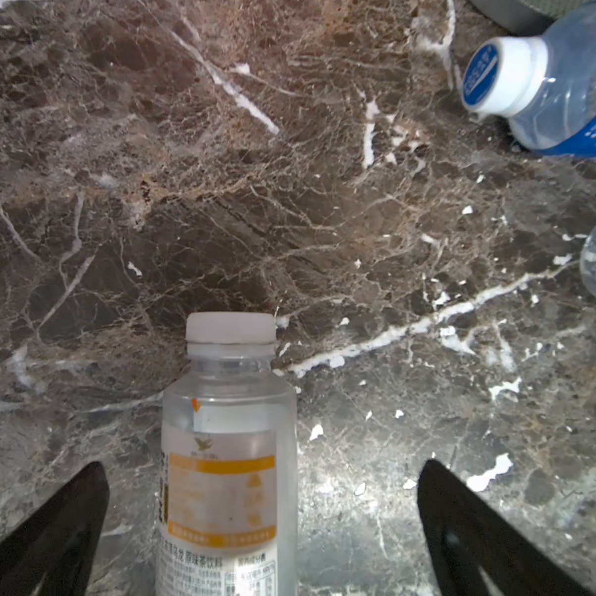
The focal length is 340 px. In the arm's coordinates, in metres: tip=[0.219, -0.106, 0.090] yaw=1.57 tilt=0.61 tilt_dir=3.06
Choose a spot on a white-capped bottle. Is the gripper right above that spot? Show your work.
White-capped bottle: pixel (227, 470)
Going straight down, the gripper lands at: (252, 451)
Offset right in the image: about -0.009 m
Offset up in the image: about -0.006 m
Image right, in the arm's axes = (cos(yaw), sin(yaw)) = (cos(1.57), sin(1.57)) = (0.001, 1.000)
Image up, in the arm's axes = (-sin(yaw), cos(yaw)) = (-1.000, 0.001)
Move = offset right * image right + offset up * image up = -0.009 * (0.001, 1.000) + (-0.006) * (-1.000, 0.001) = (0.006, -0.009) m
Goal = tip + move = (0.219, -0.106) + (0.006, -0.009) = (0.225, -0.115) m
Distance to move = sqrt(0.006^2 + (-0.009)^2) = 0.011 m
Lined up (within 0.02 m)? 0.011 < 0.02, so yes
